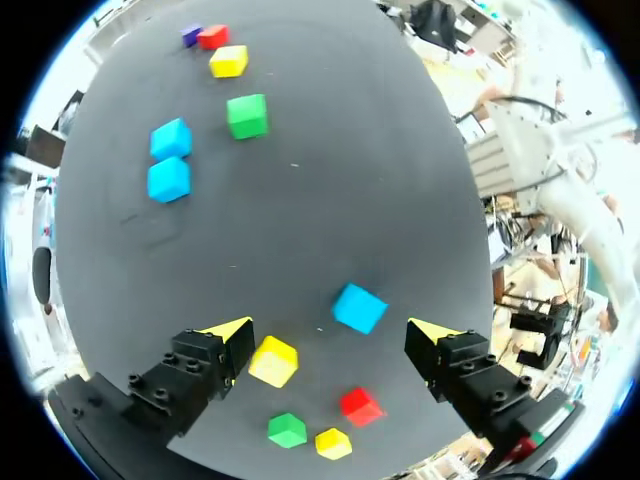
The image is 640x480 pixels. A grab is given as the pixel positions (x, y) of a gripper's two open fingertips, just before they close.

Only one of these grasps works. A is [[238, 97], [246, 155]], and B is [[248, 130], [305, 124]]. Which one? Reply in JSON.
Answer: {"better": "A", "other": "finger_hits_object"}

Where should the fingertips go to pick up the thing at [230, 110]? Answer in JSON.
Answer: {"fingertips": [[223, 128], [277, 116]]}

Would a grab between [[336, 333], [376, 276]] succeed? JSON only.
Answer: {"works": true}

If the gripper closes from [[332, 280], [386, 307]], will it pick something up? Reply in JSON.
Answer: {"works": true}

